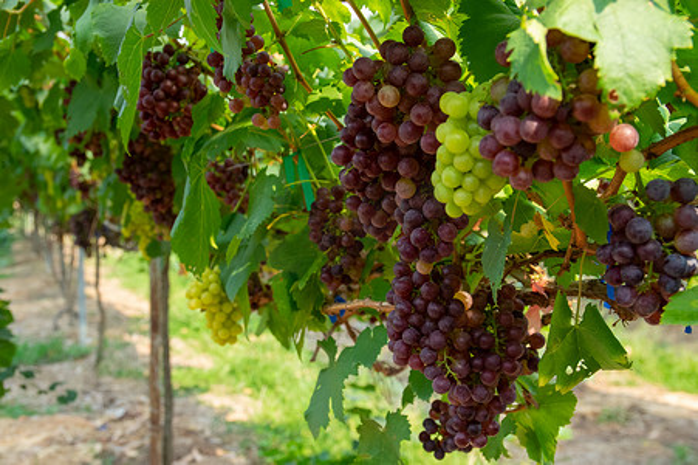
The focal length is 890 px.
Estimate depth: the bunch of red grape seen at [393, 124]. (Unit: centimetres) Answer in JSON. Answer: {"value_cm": 72.9}
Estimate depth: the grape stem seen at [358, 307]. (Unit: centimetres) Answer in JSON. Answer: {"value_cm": 97.9}
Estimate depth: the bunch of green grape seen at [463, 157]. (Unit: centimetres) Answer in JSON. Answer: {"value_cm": 66.6}
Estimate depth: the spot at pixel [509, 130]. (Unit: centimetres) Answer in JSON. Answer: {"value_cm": 61.2}
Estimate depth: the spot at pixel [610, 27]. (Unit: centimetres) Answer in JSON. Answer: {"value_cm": 59.4}
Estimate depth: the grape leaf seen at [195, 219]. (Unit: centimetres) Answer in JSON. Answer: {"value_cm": 106.3}
